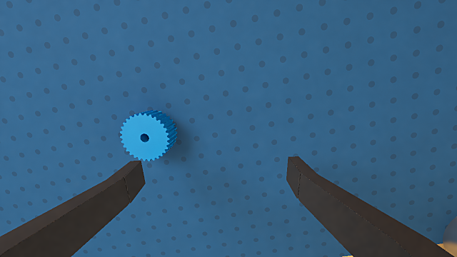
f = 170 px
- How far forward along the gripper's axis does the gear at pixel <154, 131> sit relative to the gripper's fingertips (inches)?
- Around 0.8 in
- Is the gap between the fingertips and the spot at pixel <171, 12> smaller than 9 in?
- Yes
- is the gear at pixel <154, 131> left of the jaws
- Yes
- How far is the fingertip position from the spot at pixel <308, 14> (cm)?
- Around 13.4 cm
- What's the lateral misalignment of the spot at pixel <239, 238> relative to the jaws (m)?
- Right 0.021 m
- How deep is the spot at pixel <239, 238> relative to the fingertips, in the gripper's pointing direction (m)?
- Around 0.030 m
